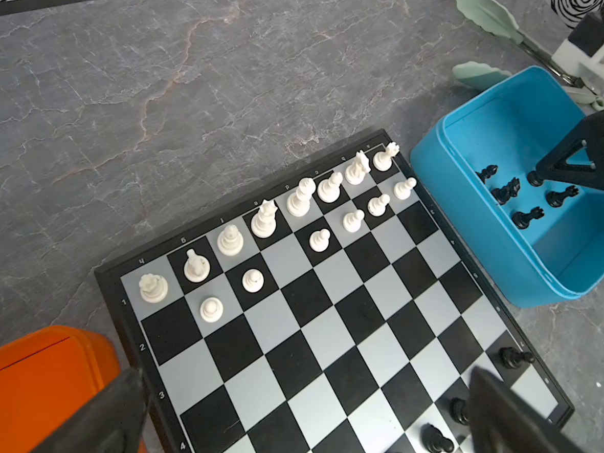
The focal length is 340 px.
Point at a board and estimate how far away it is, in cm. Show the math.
Location: (295, 391)
Opposite edges: (161, 440), (483, 275)
Size in pixels = sqrt((483 - 161)**2 + (440 - 275)**2) = 362 px
Real size ~ 27.9 cm
Depth = focal length * real size / size in pixels = 340 * 27.9 / 362 = 26.2 cm
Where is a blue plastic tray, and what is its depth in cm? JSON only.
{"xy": [527, 105], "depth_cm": 41.6}
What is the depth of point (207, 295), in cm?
25.3
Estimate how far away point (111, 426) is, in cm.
7.7
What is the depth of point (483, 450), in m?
0.09
